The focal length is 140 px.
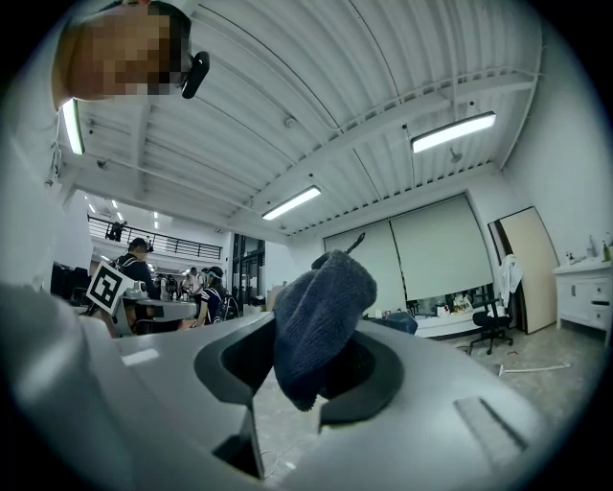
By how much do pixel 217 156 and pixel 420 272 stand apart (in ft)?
12.989

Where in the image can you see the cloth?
[320,311]

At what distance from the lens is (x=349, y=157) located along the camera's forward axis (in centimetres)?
182.9

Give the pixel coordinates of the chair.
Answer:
(400, 325)

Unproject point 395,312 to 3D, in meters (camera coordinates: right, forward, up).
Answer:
(1.892, 2.595, -1.454)

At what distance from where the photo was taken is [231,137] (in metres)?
1.372

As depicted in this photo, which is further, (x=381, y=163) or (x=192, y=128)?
(x=381, y=163)

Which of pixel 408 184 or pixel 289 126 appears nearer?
pixel 289 126

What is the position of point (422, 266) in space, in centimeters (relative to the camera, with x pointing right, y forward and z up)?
(234.5, 240.4, -45.8)

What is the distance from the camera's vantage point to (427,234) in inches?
95.99

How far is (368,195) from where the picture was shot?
2.733 m

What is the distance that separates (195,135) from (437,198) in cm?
407.5

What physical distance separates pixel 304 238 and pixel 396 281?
8.752 feet

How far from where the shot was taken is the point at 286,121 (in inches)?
49.52

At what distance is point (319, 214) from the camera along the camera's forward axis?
3414 mm

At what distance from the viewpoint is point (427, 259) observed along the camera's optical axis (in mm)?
2365

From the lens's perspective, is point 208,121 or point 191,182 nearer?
point 208,121

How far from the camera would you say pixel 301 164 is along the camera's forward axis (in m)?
1.824

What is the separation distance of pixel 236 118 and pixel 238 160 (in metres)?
0.614
